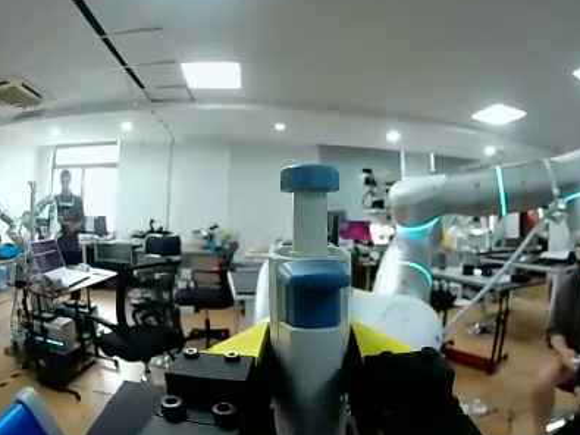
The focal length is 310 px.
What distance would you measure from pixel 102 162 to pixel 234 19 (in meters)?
4.283

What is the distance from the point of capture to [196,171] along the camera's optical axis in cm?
510.4

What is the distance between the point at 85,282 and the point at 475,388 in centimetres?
274.0

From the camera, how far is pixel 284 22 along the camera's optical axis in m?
2.057

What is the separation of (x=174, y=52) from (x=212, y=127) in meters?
2.055

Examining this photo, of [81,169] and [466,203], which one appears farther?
[81,169]

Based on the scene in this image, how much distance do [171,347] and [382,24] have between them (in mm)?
2632

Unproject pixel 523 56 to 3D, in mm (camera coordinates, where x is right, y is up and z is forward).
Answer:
(2112, 1462, 1963)

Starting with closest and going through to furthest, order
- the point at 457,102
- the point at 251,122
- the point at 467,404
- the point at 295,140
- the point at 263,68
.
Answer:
the point at 467,404 → the point at 263,68 → the point at 457,102 → the point at 251,122 → the point at 295,140

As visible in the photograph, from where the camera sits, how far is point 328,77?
303.9cm

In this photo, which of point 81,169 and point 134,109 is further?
point 81,169

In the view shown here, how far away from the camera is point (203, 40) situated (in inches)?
88.50

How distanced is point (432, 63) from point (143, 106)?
3396mm

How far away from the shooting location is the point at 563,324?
0.996 m

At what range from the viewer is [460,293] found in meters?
3.955

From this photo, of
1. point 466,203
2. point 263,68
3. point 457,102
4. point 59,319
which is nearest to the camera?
point 466,203

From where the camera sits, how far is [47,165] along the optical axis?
4705mm

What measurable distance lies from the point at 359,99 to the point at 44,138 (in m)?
5.311

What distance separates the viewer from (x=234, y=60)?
2.666 m

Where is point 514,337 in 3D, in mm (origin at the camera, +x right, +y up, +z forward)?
(2233, -1237, 2372)

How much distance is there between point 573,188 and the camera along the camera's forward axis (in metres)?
0.403

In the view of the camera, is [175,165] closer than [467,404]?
No

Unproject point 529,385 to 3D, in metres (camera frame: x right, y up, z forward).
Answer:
(1.669, -1.225, 1.480)
